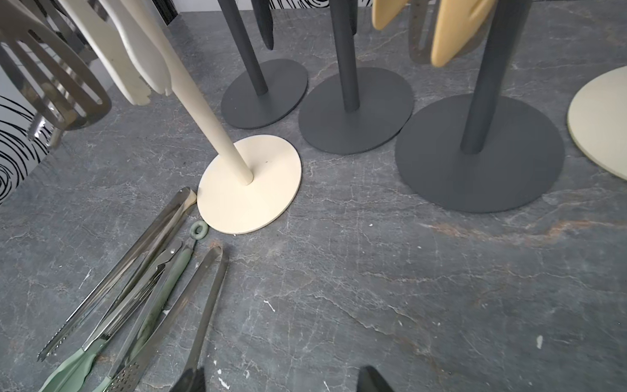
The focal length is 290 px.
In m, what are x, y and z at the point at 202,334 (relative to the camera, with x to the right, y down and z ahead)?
(-0.107, 0.124, 0.255)

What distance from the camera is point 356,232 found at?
0.29 meters

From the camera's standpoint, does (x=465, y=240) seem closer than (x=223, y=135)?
Yes

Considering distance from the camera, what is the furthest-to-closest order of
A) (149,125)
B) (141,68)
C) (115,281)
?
(149,125) → (115,281) → (141,68)

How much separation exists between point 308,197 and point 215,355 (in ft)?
0.58

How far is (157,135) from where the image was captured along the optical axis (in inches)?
17.91

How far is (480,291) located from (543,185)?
10.7 centimetres

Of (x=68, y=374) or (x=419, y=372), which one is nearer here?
(x=419, y=372)

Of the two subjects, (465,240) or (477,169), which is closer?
(465,240)

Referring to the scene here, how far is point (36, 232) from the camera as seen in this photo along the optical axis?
40.1 centimetres

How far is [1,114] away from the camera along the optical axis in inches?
19.42

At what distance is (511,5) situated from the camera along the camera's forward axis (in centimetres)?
20.2

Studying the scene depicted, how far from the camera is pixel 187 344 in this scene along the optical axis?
26.2cm

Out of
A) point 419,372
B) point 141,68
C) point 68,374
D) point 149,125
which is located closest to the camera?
point 141,68

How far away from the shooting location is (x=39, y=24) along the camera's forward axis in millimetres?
149

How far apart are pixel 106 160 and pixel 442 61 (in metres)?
0.52

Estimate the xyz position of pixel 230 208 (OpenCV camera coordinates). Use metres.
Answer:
(-0.102, 0.015, 0.336)

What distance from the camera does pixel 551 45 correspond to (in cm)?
36.3

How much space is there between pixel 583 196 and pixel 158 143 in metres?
0.51

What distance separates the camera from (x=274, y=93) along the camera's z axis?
0.43 meters

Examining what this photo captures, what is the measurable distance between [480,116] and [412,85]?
128mm

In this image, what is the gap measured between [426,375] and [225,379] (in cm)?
16.7

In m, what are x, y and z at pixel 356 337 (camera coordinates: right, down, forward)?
(0.034, 0.110, 0.238)
